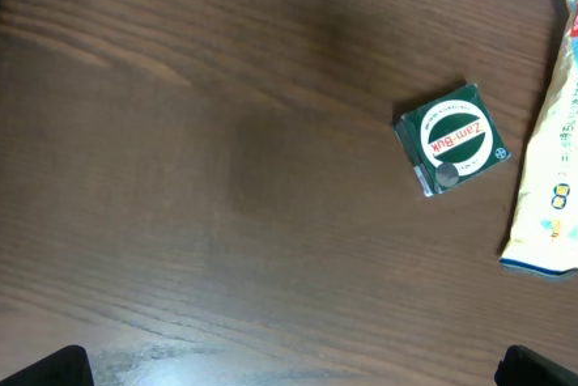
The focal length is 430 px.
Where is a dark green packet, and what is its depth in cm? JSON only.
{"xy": [449, 135], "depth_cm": 30.2}
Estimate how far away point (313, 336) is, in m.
0.31
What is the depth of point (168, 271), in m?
0.30
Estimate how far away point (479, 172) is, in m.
0.30
